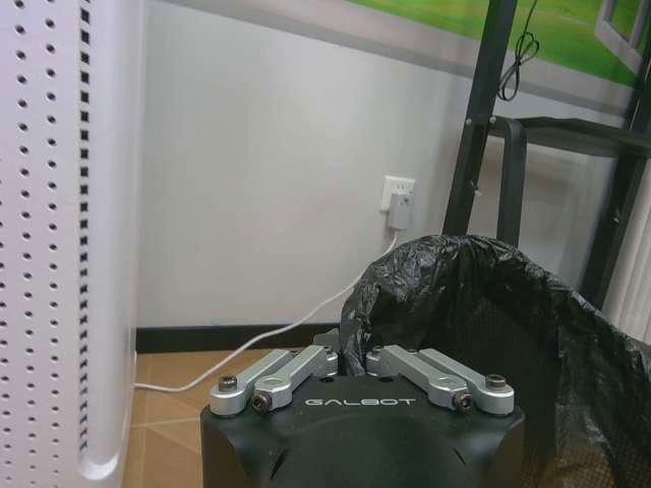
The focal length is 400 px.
lens-to-spot at pixel (529, 206) distance - 113.1 centimeters
the spot at pixel (313, 105) depth (from camera) - 84.3 centimeters
more distant of the spot at pixel (551, 28) / the spot at pixel (540, 309) - The spot at pixel (551, 28)
greater camera distance (the spot at pixel (174, 171), the spot at pixel (442, 154)) - The spot at pixel (442, 154)
